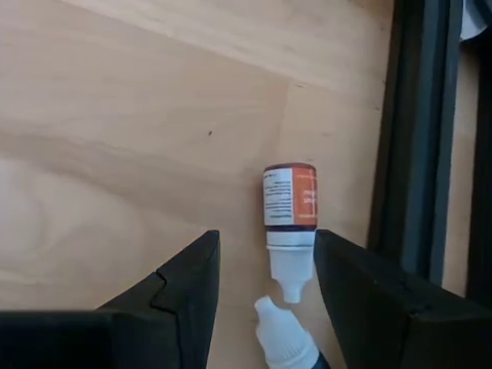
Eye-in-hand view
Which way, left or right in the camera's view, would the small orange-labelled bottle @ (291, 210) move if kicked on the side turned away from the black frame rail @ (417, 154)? right
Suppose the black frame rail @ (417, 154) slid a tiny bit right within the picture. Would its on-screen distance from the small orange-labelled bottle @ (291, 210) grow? yes
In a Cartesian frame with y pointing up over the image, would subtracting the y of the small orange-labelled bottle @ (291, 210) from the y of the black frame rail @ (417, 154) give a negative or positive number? positive
